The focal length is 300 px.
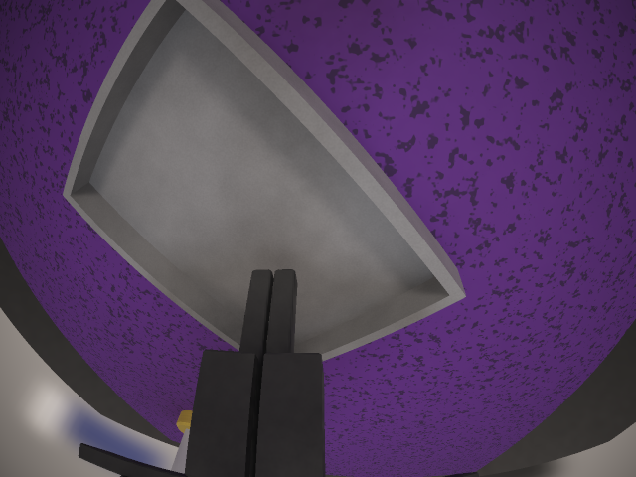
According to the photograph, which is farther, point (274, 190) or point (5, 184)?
point (5, 184)

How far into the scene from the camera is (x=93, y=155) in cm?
11.1

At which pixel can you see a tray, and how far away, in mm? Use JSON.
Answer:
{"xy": [247, 187], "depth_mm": 117}

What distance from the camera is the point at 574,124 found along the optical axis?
0.08 m

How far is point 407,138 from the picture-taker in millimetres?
100

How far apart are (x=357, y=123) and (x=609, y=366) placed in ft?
7.94

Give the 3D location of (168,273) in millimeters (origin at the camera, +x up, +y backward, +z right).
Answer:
(-18, -144, -78)

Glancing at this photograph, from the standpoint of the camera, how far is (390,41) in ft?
0.27

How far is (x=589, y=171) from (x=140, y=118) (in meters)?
0.19

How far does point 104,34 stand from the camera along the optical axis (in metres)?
0.09

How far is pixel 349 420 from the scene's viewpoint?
0.24m

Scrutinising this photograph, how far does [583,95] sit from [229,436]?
0.560 ft

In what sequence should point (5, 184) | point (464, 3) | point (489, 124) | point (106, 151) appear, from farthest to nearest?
1. point (5, 184)
2. point (106, 151)
3. point (489, 124)
4. point (464, 3)

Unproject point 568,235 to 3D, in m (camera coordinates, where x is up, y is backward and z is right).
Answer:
(0.002, -0.108, 0.118)

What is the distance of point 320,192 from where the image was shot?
11.4cm

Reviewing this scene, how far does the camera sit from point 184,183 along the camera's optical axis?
0.12 metres

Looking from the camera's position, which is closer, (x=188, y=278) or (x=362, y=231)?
(x=362, y=231)

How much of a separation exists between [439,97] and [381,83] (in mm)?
21
